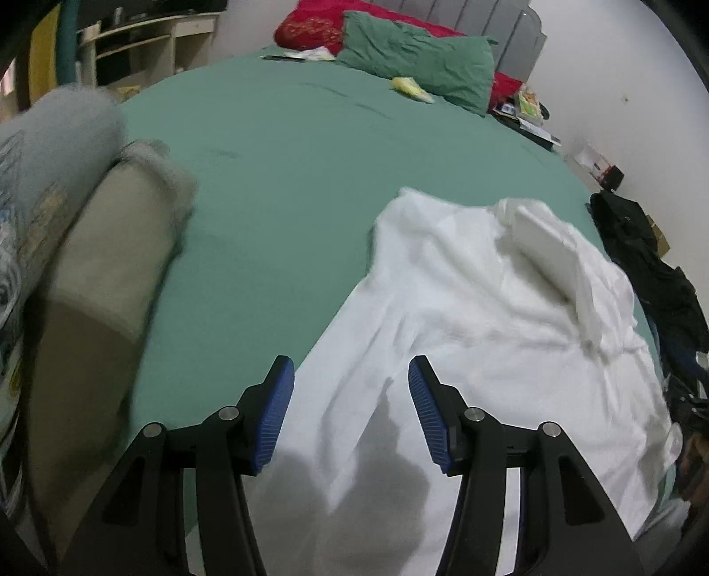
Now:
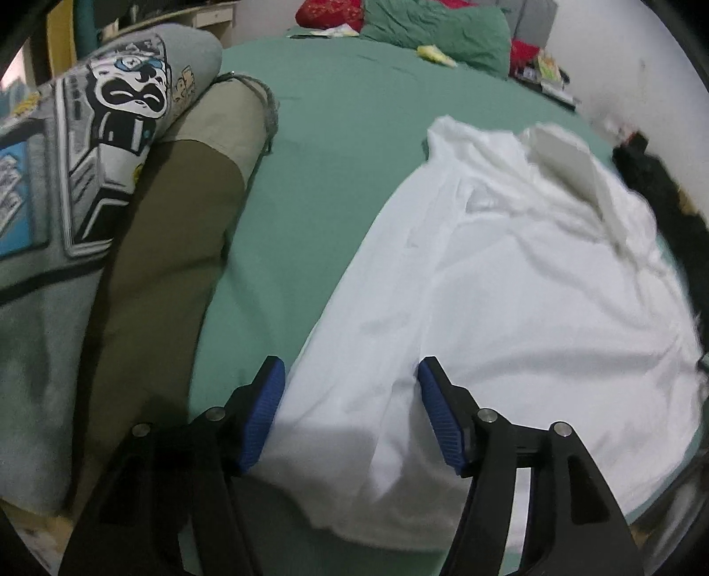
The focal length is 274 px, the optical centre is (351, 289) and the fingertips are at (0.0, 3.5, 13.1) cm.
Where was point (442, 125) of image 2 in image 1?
[396, 208]
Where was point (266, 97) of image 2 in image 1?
[173, 186]
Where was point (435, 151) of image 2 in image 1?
[383, 253]
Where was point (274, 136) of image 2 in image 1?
[189, 225]
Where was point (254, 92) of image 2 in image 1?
[156, 181]
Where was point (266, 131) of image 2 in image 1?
[172, 232]
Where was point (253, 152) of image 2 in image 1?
[149, 280]
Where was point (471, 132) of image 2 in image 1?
[433, 218]
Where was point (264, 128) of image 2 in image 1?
[170, 230]
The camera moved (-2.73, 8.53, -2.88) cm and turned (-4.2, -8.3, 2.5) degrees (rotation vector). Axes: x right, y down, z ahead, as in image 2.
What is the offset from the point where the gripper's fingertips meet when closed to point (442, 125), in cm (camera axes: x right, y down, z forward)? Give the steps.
In image 1: (396, 208)
Lens distortion: too large to triangulate
Depth by eye ≈ 23.8 cm
Right of the camera ≈ 9.5 cm
Down from the camera ≈ -17.2 cm
From the fingertips = (right, down, depth) − fingertips = (9.5, -17.2, 23.8) − (0.0, 3.5, 13.1) = (9.5, -20.7, 10.7) cm
Between the fingers? no
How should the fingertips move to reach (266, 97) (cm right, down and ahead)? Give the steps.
In image 1: (173, 186)
Lens distortion: too large to triangulate
Depth by eye ≈ 16.2 cm
Right of the camera ≈ -6.4 cm
Down from the camera ≈ -14.6 cm
From the fingertips = (right, down, depth) − fingertips = (-6.4, -14.6, 16.2) − (0.0, 3.5, 13.1) = (-6.4, -18.1, 3.1) cm
Between the fingers? no
